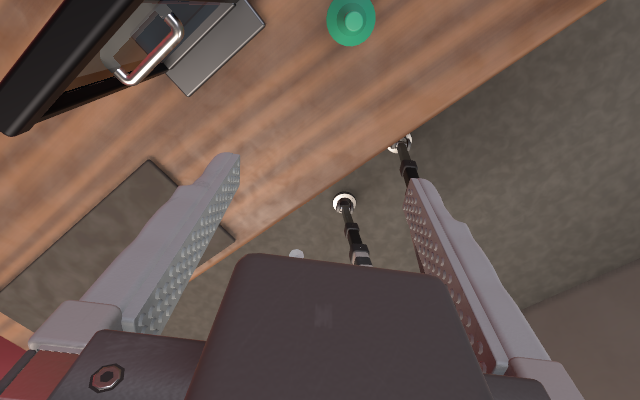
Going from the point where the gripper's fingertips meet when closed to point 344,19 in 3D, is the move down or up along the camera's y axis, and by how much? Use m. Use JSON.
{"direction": "up", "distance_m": 0.142}

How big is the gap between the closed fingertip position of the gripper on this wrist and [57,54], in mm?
173

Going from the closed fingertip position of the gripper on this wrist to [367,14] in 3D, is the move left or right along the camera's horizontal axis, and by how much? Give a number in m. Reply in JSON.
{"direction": "right", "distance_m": 0.043}

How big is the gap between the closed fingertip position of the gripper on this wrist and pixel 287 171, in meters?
0.344

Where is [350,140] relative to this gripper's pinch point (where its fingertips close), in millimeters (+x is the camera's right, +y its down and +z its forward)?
(41, -74, 313)

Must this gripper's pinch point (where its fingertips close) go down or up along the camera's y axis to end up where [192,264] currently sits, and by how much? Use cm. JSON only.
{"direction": "down", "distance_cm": 3.0}

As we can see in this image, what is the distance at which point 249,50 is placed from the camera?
42.9cm

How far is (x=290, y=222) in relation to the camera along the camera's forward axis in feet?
4.849

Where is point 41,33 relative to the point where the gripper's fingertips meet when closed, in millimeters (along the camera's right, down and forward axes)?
(-158, -85, 26)

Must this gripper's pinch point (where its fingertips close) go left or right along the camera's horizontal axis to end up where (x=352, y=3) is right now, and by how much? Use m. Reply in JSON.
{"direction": "right", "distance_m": 0.028}

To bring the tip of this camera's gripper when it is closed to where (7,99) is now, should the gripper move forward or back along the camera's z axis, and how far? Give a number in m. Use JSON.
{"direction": "forward", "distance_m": 0.044}

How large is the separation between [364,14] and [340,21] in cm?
2.3

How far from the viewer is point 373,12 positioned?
1.080ft

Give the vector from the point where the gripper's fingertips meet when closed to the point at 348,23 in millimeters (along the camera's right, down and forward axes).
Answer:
(22, -137, 118)

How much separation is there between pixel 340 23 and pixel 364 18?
0.074 ft

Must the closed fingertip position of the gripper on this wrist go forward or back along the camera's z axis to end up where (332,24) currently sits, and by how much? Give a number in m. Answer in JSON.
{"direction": "forward", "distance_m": 0.163}

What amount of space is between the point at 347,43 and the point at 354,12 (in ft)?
0.195

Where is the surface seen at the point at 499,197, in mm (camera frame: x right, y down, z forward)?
(721, -10, 1390)

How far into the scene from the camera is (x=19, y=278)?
2.010ft

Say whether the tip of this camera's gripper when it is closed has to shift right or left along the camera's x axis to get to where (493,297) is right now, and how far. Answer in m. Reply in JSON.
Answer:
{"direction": "right", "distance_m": 0.046}
